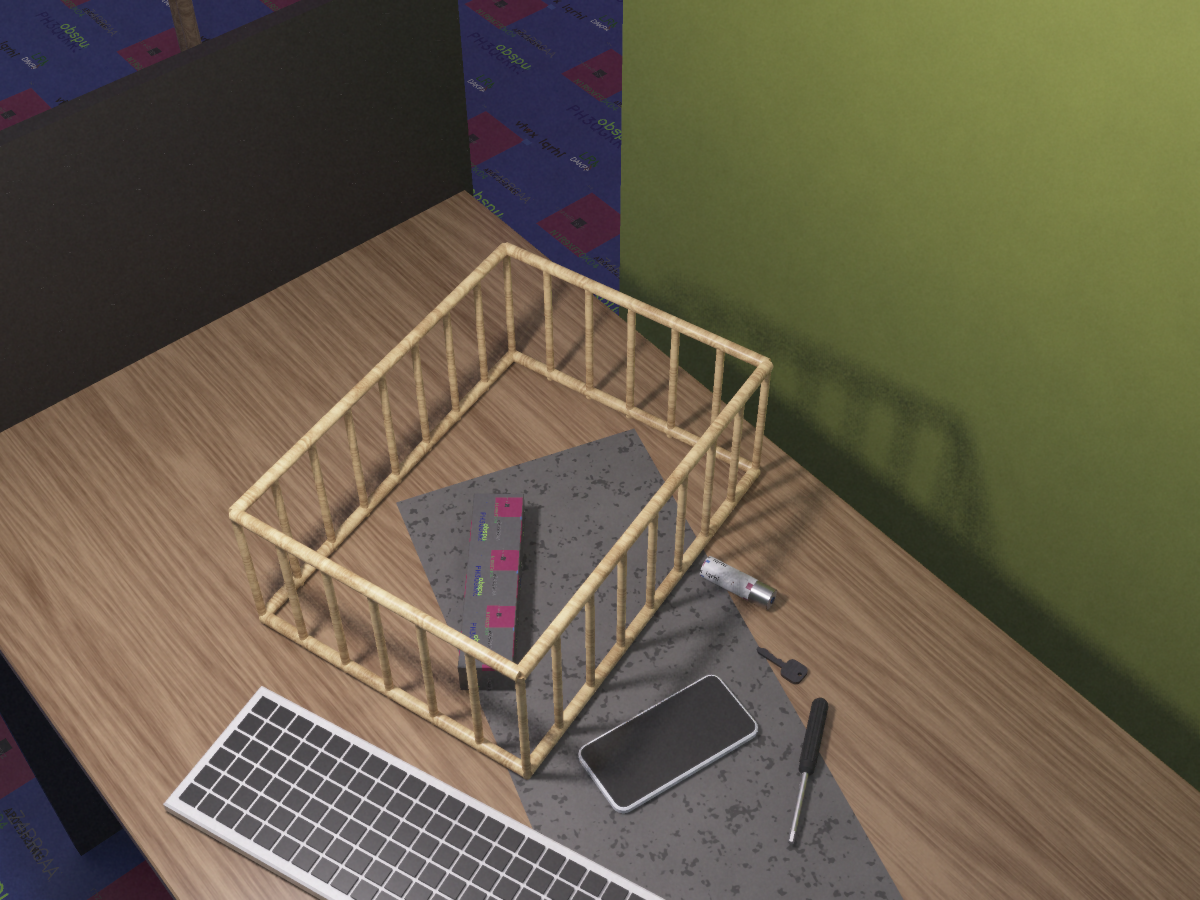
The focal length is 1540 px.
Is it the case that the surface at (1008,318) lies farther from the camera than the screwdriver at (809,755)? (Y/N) Y.
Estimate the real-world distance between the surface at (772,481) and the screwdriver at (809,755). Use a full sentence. The direct distance between the surface at (772,481) and the screwdriver at (809,755) works out to 1.0 feet.
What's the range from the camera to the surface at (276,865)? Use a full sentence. The surface at (276,865) is at a depth of 4.0 feet.
